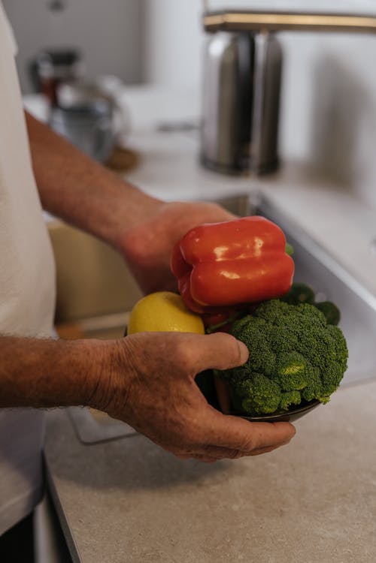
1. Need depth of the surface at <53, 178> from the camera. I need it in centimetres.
112.1
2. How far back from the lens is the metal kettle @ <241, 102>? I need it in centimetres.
151.2
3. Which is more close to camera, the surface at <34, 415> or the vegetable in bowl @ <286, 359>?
vegetable in bowl @ <286, 359>
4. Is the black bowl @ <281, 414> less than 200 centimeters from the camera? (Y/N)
Y
